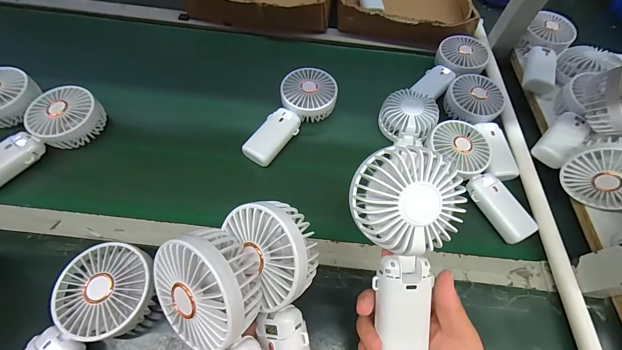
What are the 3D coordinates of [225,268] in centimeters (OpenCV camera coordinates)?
(-5.8, 6.4, 19.8)

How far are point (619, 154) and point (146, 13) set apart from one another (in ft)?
2.563

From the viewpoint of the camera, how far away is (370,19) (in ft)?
1.808

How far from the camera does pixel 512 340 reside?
31.8cm

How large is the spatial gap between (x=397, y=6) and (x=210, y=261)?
0.696 m

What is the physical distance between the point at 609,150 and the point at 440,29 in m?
0.335

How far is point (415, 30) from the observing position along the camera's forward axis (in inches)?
21.71

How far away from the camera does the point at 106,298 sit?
27.6cm

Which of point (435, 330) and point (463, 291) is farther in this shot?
point (463, 291)

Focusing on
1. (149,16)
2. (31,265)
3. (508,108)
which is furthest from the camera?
(149,16)

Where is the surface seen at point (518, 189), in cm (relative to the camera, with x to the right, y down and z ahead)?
(30.0, 2.2, 42.2)

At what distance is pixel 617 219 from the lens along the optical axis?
1.227ft

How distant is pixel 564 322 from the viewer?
0.328 metres

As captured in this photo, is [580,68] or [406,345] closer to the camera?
[406,345]

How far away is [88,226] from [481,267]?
19.05 inches

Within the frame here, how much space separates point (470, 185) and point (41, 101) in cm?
61.2

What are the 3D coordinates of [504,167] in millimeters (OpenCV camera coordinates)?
(283, -11, 425)

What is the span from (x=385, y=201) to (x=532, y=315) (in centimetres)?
26.2

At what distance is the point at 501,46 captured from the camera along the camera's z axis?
0.543 m

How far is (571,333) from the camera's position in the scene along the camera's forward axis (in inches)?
12.61

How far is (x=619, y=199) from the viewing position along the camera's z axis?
0.355m

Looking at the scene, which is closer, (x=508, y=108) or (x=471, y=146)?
(x=471, y=146)

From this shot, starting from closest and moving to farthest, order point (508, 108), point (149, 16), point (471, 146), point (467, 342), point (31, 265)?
point (467, 342), point (31, 265), point (471, 146), point (508, 108), point (149, 16)
